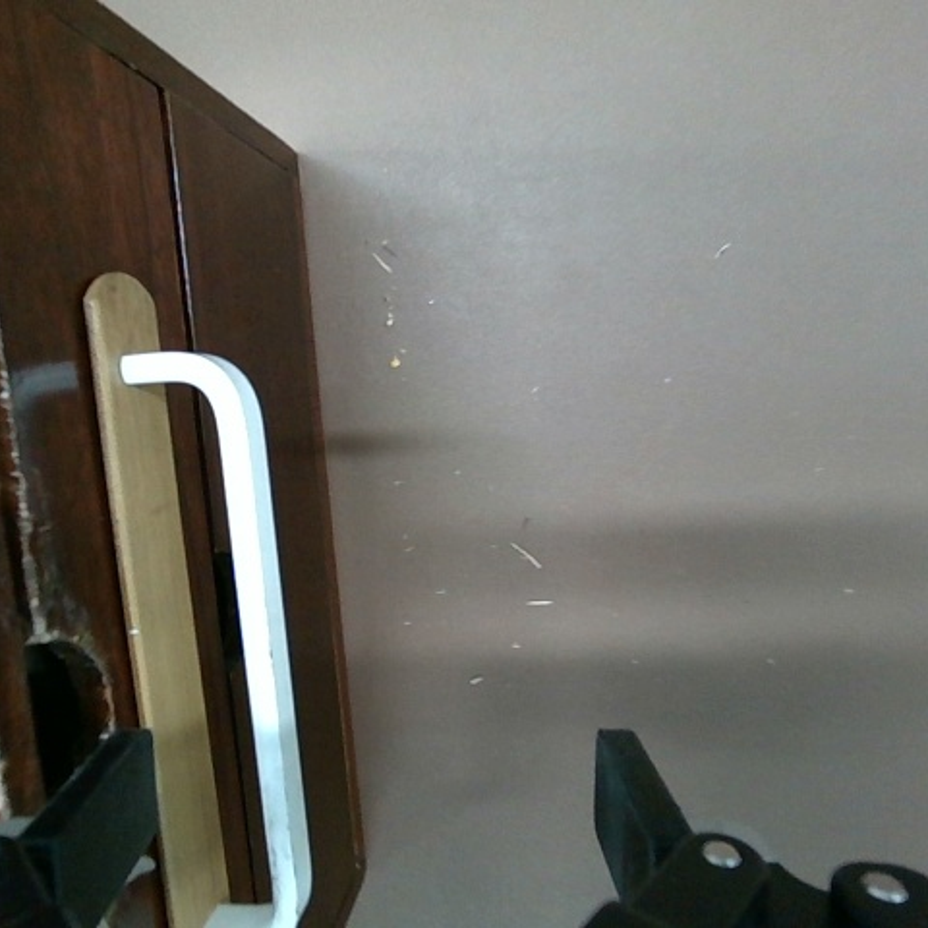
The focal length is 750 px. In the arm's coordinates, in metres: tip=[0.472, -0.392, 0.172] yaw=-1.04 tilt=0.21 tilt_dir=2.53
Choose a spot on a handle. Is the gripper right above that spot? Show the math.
Handle: at (227, 387)
Spot straight below the gripper: (475, 542)
Offset right in the picture: about -0.041 m
Offset up in the picture: about 0.078 m
Picture right, in the arm's axes = (cos(yaw), sin(yaw)) = (cos(-1.04), sin(-1.04)) = (0.506, -0.862)
Picture up, in the arm's axes = (-sin(yaw), cos(yaw)) = (0.862, 0.506)
Move = offset right * picture right + offset up * picture up = -0.041 * (0.506, -0.862) + 0.078 * (0.862, 0.506) = (0.046, 0.075) m
Goal = tip + move = (0.472, -0.392) + (0.046, 0.075) = (0.518, -0.317) m
Distance to move = sqrt(0.046^2 + 0.075^2) = 0.088 m
Lined up (within 0.02 m)? 0.088 >= 0.02, so no
